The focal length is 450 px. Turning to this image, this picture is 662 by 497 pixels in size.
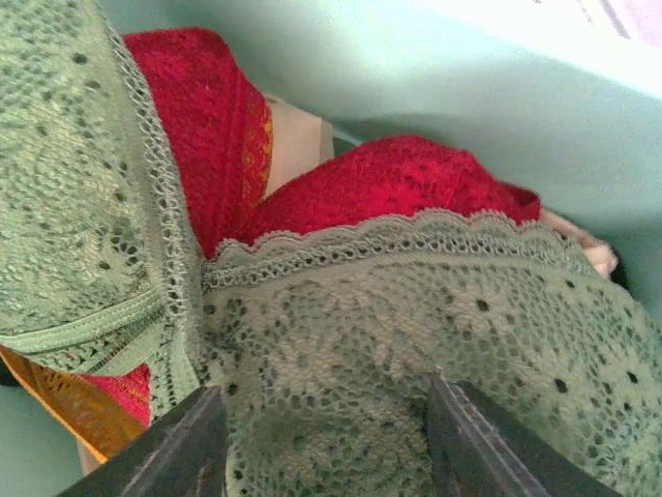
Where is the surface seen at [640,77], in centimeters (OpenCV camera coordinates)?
(8.1, -4.5, 11.6)

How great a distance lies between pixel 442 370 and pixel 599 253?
0.305 ft

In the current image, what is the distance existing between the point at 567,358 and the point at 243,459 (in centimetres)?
7.7

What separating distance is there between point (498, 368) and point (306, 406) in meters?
0.043

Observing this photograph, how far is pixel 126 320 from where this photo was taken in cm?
11.6

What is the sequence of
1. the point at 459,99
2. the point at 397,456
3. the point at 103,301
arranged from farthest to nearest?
the point at 459,99 → the point at 103,301 → the point at 397,456

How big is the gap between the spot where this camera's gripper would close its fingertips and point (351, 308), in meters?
0.023

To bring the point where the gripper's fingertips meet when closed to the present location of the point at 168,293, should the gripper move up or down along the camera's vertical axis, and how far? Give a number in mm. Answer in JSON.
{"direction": "up", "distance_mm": 24}

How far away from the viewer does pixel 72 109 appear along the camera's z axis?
10.0 centimetres

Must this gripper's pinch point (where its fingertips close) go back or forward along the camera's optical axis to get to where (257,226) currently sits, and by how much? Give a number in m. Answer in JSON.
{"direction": "forward", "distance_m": 0.042}

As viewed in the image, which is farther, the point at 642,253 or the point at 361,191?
the point at 642,253

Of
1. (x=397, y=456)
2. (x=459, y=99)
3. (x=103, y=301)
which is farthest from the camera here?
(x=459, y=99)

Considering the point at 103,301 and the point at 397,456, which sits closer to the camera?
the point at 397,456

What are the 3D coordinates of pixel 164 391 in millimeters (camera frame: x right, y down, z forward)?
(-40, 34, 105)

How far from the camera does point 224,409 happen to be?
0.094m

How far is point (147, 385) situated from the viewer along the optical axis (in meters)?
0.137

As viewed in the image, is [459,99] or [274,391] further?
[459,99]

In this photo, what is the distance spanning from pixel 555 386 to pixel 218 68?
15.4 centimetres

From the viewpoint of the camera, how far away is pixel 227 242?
117 millimetres

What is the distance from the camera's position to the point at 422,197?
0.411 feet

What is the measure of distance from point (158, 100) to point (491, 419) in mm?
135

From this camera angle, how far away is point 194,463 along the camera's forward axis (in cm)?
7.7

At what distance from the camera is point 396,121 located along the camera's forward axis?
17.8 centimetres

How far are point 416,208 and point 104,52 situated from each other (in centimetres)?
8.7

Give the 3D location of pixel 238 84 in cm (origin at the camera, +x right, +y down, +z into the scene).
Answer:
(-3.6, -6.4, 17.3)

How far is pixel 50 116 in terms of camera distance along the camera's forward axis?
0.326ft

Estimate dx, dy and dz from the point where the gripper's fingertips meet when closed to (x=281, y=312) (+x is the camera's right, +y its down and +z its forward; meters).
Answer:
(-0.013, -0.020, 0.009)
